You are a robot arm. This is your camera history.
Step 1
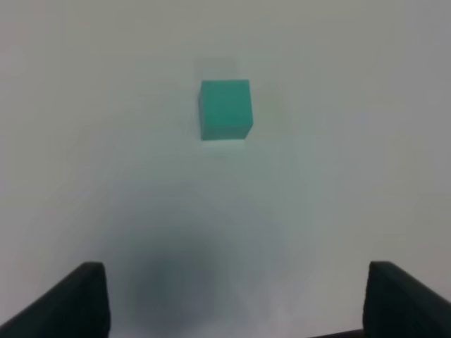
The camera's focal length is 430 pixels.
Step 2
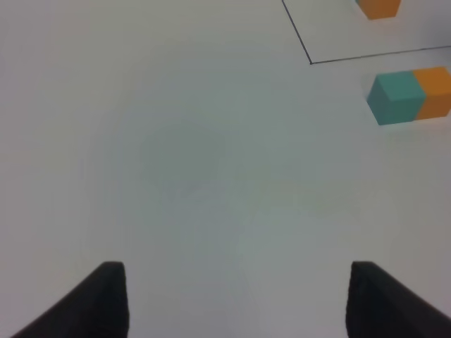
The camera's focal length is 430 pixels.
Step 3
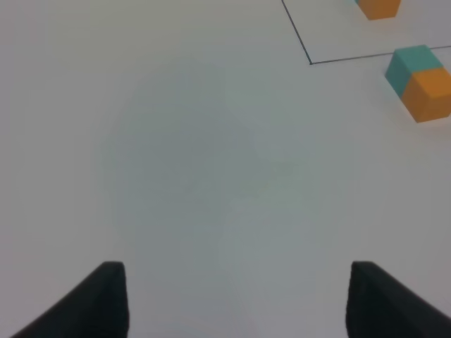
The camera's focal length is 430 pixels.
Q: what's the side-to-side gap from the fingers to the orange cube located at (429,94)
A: Right by 21.0 cm
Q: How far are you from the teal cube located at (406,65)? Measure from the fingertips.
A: 43.7 cm
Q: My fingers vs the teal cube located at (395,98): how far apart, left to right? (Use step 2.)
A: Right by 17.5 cm
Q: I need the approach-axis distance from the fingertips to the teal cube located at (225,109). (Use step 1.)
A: 22.7 cm
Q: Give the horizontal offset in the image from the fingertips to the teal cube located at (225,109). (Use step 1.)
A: Left by 0.5 cm
